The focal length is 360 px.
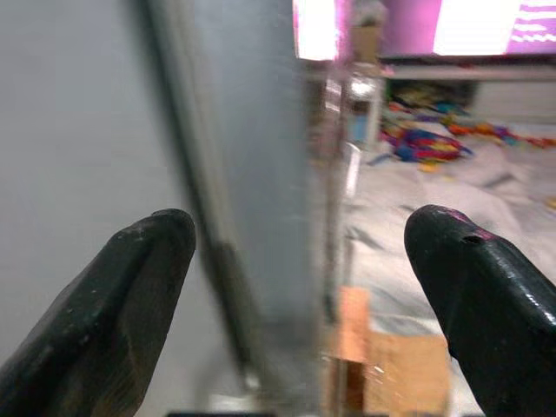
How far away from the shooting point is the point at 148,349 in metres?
0.072

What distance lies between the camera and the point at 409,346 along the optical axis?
3.051 ft

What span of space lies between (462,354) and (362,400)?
93.2 centimetres

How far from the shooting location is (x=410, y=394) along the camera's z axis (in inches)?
34.42

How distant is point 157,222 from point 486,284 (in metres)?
0.070

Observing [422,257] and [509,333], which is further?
[422,257]

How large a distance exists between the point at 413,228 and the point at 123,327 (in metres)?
0.075

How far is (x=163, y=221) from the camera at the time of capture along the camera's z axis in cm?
8.4

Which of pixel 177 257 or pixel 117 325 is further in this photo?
pixel 177 257

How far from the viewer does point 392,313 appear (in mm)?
978

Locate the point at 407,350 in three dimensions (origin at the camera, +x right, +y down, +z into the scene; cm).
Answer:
(33.1, 37.3, 92.6)

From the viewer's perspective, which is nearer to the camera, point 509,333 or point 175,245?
point 509,333

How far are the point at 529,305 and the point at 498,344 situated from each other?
0.036 ft

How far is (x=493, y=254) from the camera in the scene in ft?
0.222

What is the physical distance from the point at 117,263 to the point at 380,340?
987 mm

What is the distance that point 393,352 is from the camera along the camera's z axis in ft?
3.044

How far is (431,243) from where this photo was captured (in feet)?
0.285

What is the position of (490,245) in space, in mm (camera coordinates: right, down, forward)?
(42, 7, 70)

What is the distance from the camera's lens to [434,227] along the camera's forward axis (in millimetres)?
87

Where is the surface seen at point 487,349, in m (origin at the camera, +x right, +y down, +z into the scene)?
(0.039, 0.027, 0.067)

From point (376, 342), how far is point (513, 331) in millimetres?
967
